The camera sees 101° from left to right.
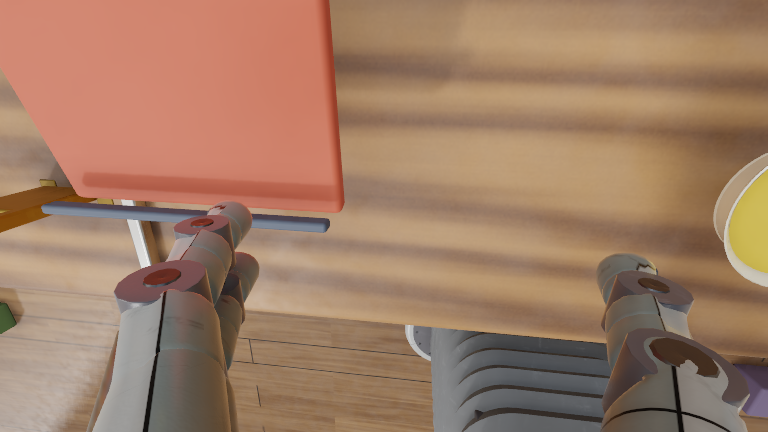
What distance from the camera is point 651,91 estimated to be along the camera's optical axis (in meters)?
0.231

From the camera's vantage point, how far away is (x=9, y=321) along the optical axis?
1.502m

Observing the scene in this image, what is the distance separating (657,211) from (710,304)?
0.362 feet

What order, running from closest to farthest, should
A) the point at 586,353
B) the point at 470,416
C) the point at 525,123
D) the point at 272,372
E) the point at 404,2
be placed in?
the point at 404,2, the point at 525,123, the point at 470,416, the point at 586,353, the point at 272,372

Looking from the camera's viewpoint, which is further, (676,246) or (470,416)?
(470,416)

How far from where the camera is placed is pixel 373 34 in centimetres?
23.6

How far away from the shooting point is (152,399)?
0.144 ft

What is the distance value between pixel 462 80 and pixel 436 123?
0.118 feet

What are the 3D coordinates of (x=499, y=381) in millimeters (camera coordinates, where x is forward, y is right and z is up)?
(485, 175, -250)

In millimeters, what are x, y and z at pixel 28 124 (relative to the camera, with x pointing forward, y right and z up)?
(293, -325, 84)

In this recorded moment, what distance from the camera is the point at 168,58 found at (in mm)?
157

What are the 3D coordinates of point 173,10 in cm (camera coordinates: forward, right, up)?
(14.5, -9.5, 9.3)

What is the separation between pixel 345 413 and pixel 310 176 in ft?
5.429

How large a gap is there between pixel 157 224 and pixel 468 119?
310 millimetres

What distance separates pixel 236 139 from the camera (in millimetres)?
177

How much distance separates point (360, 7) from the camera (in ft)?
0.758

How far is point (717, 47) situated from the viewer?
0.713 feet

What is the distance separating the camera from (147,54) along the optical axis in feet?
0.515

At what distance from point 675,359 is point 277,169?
0.586 ft

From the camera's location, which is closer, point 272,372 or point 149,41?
point 149,41

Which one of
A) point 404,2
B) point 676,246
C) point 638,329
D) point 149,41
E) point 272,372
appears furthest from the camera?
point 272,372

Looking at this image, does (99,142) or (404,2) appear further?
(404,2)

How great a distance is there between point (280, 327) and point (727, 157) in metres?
1.428
